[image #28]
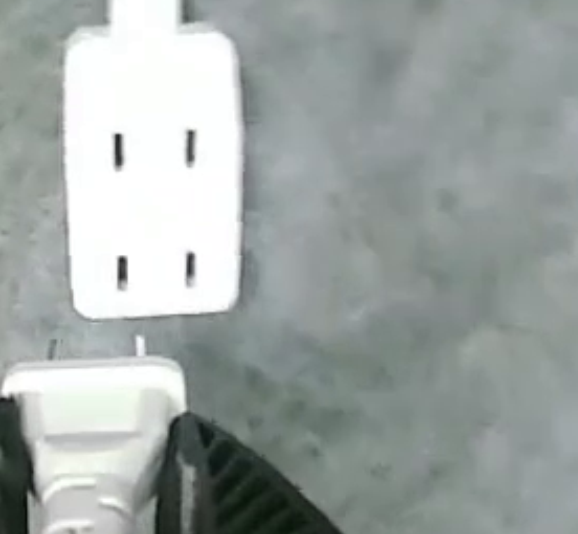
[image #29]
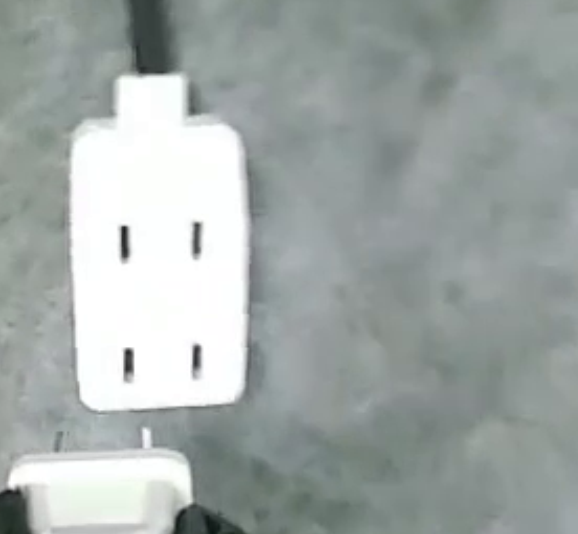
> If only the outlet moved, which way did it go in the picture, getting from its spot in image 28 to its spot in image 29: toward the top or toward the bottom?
Toward the bottom.
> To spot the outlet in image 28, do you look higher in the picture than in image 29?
Yes.
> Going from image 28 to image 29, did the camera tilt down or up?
Up.
